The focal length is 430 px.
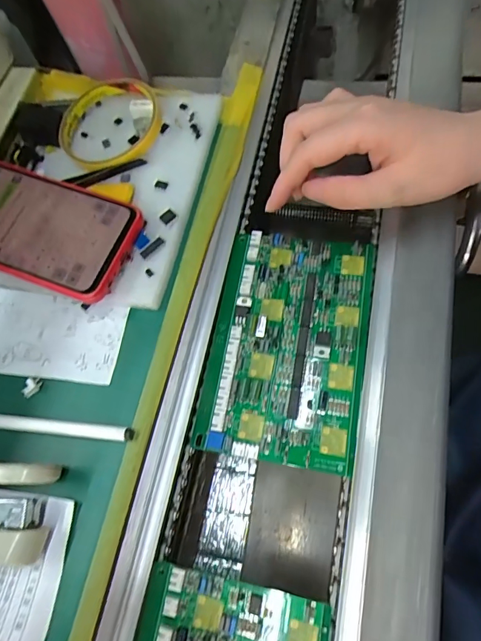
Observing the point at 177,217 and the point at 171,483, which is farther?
the point at 177,217

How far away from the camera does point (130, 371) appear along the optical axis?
0.281 meters

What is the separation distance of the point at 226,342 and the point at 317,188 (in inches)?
4.40

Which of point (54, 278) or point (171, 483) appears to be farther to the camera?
point (54, 278)

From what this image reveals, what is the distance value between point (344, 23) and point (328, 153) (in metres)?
0.412

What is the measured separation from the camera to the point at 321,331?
0.915 feet

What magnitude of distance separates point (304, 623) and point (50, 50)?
715 millimetres

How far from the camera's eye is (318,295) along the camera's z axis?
0.291 m

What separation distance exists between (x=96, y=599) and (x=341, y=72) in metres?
0.662

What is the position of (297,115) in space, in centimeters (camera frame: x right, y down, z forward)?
(3.4, -12.3, 25.9)

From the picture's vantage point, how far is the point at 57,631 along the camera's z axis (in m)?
0.228

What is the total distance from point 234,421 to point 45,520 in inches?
4.86

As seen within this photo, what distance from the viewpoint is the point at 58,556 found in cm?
24.3

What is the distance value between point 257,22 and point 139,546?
429 millimetres

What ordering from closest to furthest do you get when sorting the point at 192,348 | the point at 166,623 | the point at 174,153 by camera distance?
the point at 166,623 < the point at 192,348 < the point at 174,153

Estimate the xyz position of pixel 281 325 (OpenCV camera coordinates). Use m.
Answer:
(0.028, 0.003, 0.288)

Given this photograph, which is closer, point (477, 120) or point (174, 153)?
point (477, 120)

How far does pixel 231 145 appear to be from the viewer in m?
0.339

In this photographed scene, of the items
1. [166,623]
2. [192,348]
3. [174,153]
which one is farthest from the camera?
[174,153]

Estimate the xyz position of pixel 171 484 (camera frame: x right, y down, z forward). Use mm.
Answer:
(-41, 97, 257)

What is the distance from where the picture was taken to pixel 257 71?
1.195 ft

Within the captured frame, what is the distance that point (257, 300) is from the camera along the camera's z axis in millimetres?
297

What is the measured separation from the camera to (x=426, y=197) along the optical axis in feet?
0.821
